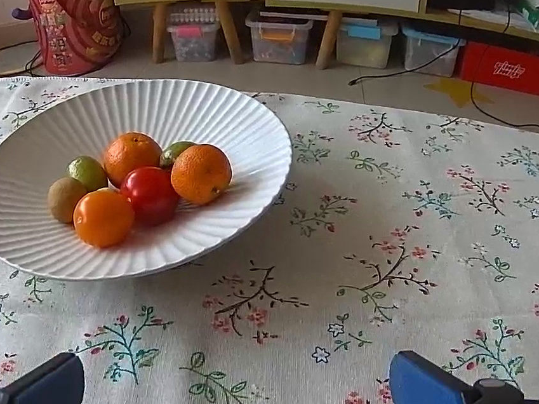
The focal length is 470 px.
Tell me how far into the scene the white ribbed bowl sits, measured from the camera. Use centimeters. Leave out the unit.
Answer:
27.6
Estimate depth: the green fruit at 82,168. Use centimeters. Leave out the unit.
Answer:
30.5
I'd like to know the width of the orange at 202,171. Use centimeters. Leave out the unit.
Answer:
3.6
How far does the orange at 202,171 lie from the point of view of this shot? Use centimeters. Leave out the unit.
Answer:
27.2
